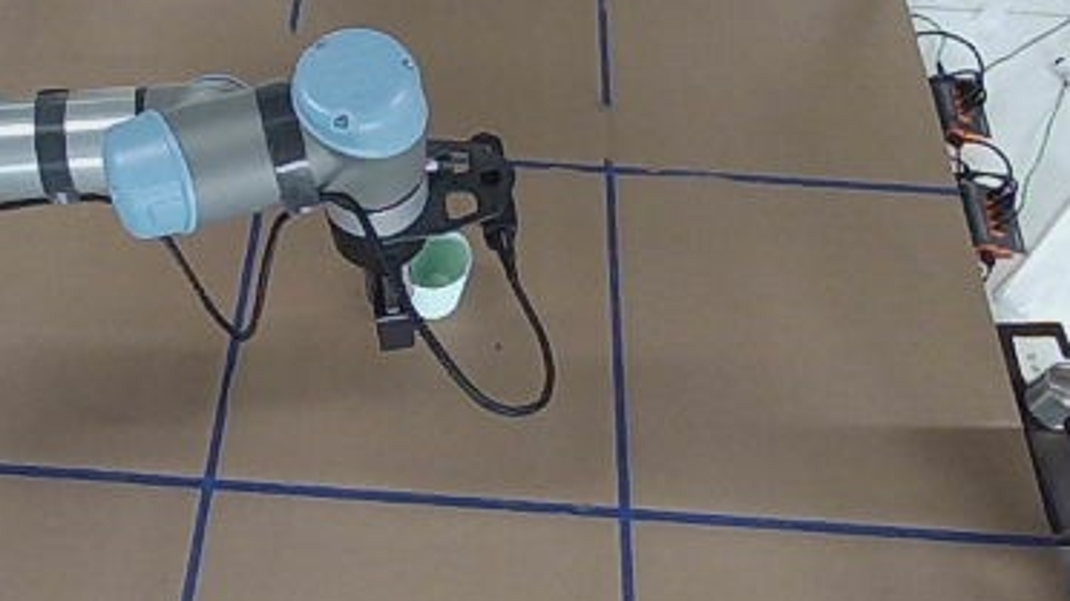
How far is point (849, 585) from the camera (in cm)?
96.9
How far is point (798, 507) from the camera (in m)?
1.011
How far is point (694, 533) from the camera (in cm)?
99.6
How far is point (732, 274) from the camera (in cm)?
115.8
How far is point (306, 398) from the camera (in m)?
1.074
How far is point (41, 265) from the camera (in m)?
1.161
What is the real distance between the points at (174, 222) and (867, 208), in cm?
87.9
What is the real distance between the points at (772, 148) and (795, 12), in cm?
23.2
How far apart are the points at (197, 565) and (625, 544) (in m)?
0.398
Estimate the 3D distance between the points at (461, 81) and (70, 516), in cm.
66.2
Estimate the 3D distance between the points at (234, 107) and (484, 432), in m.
0.539
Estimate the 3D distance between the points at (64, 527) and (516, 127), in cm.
65.7
